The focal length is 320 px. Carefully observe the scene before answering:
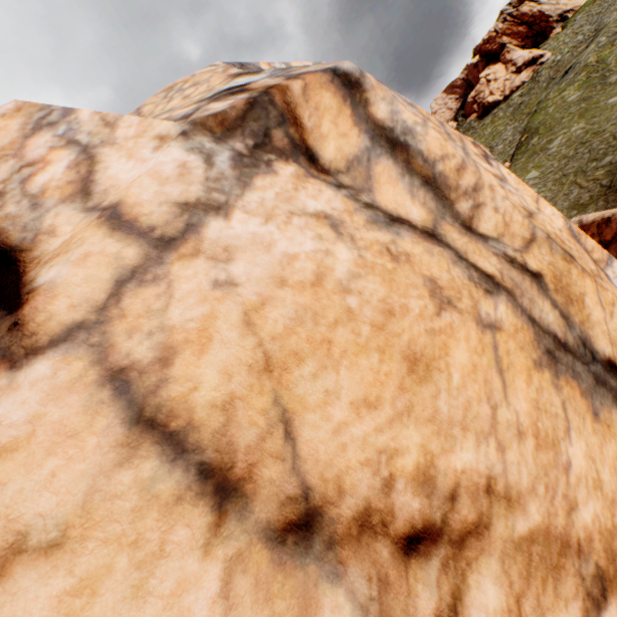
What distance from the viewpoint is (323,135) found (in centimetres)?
444

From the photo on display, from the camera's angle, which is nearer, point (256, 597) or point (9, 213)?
point (256, 597)

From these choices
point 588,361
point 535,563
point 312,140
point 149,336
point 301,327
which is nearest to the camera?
point 149,336

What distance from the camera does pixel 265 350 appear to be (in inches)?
103

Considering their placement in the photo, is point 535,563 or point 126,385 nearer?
point 126,385

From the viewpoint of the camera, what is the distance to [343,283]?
333 centimetres

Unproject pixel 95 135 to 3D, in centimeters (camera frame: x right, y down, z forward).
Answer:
(-240, -196, 368)

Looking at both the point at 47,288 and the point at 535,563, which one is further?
the point at 535,563

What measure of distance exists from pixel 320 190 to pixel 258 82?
226cm

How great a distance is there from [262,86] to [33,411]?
15.5 ft

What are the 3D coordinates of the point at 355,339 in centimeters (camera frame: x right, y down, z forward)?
(44, 29, 303)

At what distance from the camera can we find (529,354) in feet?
13.7

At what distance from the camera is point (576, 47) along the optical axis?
46121 millimetres

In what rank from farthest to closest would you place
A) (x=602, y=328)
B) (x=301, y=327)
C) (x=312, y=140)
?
(x=602, y=328), (x=312, y=140), (x=301, y=327)

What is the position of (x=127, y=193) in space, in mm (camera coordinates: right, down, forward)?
(-1727, -1098, 3096)

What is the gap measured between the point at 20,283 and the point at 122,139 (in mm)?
1981

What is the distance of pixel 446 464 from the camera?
304 cm

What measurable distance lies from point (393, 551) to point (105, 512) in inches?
81.3

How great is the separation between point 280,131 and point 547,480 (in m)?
5.28

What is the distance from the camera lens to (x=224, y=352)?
2.47 meters

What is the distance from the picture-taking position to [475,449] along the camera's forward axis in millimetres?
3257

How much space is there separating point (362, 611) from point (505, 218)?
220 inches

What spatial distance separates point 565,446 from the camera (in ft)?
12.8
